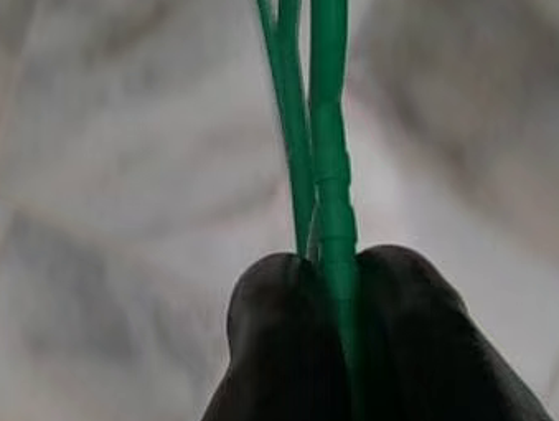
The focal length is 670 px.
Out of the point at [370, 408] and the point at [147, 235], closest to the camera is the point at [370, 408].
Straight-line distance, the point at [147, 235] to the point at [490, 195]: 349 millimetres.
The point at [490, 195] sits 678 millimetres from the camera.
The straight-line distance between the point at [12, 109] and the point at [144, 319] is 287 millimetres.
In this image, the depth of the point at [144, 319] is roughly 658 millimetres.
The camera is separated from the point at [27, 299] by 670 millimetres.
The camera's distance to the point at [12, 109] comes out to 734 millimetres.
